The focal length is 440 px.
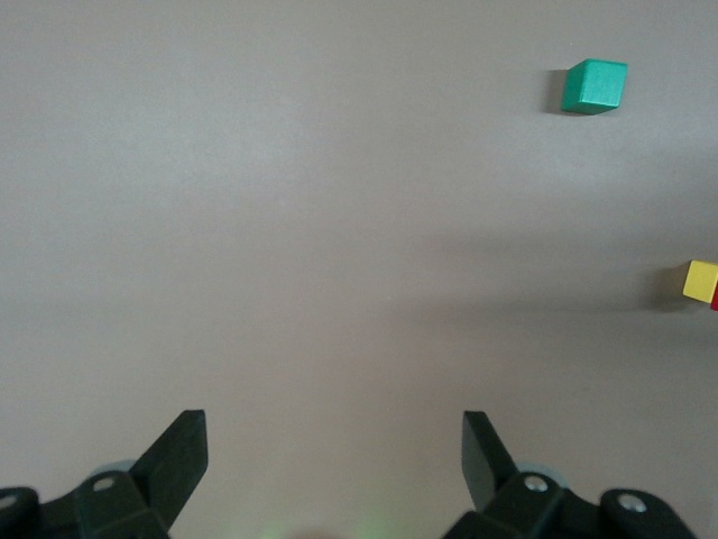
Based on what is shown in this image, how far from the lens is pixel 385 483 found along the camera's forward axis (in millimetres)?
656

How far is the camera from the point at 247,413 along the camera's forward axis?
635mm

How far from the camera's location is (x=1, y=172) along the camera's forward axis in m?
0.569

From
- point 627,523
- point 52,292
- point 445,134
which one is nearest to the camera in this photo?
point 627,523

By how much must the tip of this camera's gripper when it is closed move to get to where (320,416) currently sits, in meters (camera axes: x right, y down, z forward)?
(-0.051, 0.145, 0.471)

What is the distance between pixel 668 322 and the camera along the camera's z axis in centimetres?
61.0

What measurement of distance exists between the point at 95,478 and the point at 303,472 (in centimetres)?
57.8

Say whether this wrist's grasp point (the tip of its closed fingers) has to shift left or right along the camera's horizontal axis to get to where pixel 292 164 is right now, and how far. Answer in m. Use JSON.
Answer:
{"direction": "left", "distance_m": 0.081}

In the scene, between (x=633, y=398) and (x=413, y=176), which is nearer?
(x=413, y=176)

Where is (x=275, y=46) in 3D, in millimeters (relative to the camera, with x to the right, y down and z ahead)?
(-109, -285, 541)

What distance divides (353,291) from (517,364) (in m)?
0.257

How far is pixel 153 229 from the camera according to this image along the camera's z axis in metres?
0.584

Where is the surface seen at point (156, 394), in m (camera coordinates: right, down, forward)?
(-0.300, 0.175, 0.629)

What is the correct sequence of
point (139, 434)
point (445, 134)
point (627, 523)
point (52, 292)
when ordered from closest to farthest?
point (627, 523), point (445, 134), point (52, 292), point (139, 434)

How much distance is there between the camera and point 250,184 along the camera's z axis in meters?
0.573

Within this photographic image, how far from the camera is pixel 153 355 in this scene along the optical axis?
0.618m

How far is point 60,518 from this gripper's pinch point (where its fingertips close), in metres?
0.087

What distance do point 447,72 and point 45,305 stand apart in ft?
2.067

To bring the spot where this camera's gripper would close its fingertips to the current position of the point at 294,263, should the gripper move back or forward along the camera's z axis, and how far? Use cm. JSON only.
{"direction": "forward", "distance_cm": 42.9}

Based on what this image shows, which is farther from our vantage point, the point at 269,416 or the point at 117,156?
the point at 269,416

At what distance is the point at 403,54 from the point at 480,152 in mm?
157

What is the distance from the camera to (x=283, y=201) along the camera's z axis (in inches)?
22.74

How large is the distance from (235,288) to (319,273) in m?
0.118

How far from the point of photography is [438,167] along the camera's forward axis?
1.867 ft

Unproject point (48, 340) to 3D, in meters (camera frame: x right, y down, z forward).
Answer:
(-0.447, 0.095, 0.614)

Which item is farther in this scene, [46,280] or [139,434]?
[139,434]

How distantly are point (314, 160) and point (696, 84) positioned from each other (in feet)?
1.628
